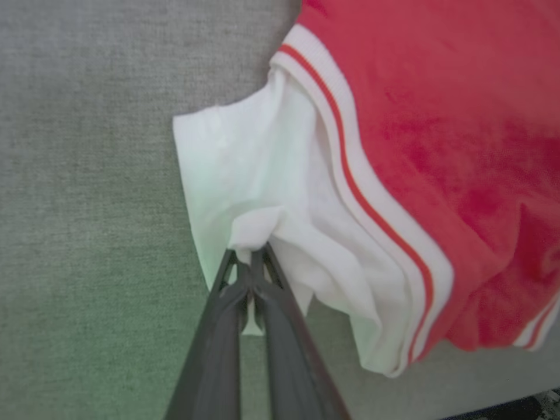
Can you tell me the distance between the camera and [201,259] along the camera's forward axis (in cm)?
10.7

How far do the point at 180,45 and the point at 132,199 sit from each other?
0.210 ft

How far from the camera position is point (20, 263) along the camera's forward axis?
0.093m

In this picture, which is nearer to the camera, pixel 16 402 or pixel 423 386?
pixel 16 402

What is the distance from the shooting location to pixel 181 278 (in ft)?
0.348

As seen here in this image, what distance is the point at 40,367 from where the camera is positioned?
95 millimetres

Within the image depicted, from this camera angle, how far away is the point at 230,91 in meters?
0.111

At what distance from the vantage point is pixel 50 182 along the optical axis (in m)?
0.095

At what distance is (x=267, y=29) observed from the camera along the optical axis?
11.6 centimetres

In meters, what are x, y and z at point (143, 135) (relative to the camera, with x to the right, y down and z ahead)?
(-0.052, -0.029, 0.103)

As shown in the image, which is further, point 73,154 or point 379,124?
point 379,124

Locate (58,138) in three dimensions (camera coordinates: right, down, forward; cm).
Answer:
(-8.2, -2.6, 9.6)

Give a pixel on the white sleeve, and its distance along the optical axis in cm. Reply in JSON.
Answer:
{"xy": [252, 174], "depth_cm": 10.8}

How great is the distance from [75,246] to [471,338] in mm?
174

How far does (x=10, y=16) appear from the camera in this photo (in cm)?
9.4

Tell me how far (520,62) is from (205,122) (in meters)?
0.159

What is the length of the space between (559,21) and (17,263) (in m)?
0.281
